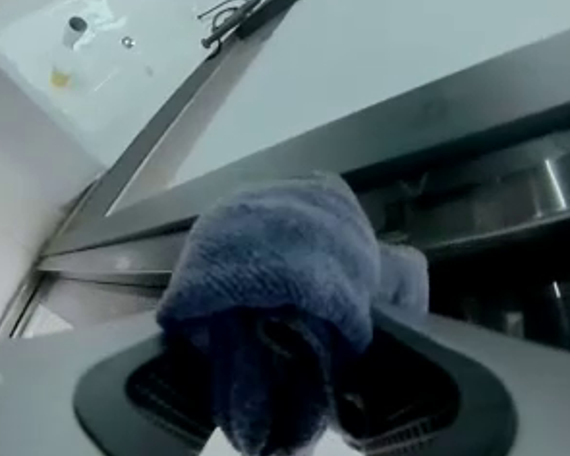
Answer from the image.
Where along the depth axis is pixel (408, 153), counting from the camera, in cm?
roughly 13.9 cm
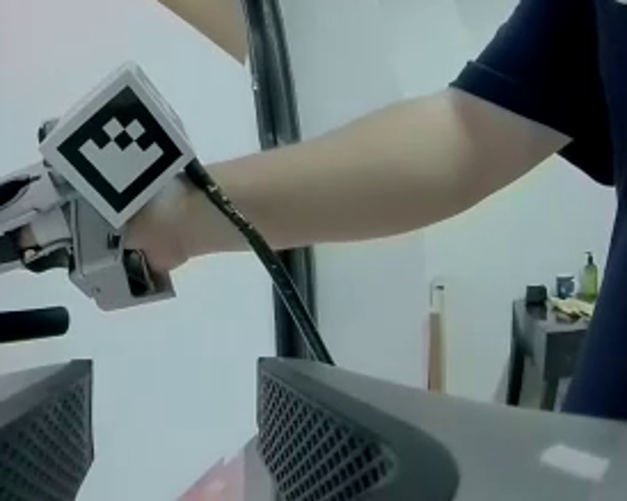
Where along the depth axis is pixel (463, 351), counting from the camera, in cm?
roughly 126.2 cm
